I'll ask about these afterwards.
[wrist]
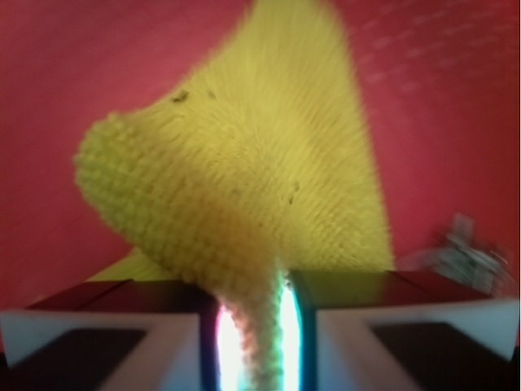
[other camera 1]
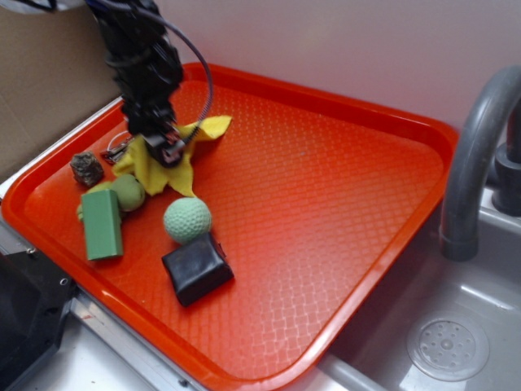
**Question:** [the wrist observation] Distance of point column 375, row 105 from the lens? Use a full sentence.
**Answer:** Measured from the camera, point column 375, row 105 is 0.092 m away.

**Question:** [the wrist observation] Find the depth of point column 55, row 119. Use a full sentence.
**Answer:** The image puts point column 55, row 119 at a depth of 0.081 m.

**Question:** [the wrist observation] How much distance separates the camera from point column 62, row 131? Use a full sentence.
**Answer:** The camera is separated from point column 62, row 131 by 0.082 m.

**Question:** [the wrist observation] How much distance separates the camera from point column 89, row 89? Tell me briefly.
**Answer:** The depth of point column 89, row 89 is 0.082 m.

